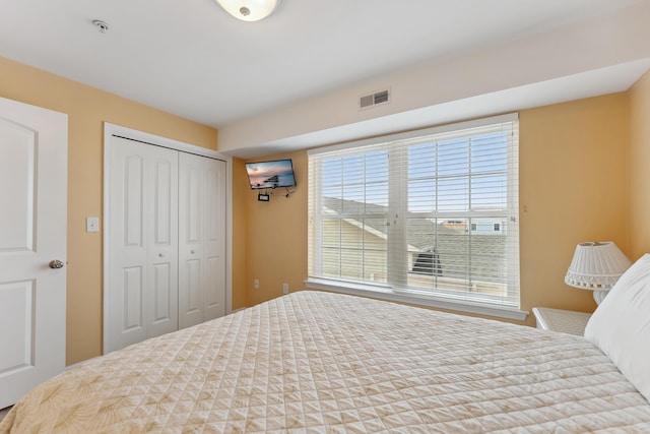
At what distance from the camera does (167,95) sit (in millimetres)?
2598

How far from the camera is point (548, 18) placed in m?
1.62

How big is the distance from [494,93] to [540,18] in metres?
0.42

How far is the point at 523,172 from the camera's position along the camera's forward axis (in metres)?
2.21

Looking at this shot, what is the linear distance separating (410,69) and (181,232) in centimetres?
275

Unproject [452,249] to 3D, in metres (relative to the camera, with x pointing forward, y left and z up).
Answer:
(2.55, -1.12, -0.29)

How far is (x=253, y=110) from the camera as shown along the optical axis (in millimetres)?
2963

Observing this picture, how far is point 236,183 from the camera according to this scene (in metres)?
3.80

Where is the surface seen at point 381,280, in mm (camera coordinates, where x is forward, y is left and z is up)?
(2961, -578, -645)

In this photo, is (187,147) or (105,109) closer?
(105,109)

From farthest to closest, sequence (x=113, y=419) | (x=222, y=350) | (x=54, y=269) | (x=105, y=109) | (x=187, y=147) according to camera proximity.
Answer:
(x=187, y=147) > (x=105, y=109) > (x=54, y=269) > (x=222, y=350) > (x=113, y=419)

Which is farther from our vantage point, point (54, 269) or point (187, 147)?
point (187, 147)

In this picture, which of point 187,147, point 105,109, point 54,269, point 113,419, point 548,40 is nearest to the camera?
point 113,419

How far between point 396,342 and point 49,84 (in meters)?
3.02

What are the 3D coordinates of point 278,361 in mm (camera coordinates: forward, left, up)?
(1091, 174, -544)

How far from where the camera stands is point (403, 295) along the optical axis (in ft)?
8.89

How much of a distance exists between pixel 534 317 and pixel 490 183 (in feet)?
3.52

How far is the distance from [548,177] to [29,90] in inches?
152

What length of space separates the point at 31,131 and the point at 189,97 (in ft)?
3.73

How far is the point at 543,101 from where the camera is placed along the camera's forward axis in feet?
6.75

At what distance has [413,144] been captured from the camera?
2.76 metres

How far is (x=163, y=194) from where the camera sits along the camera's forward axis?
9.82 ft

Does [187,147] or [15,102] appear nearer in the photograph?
[15,102]
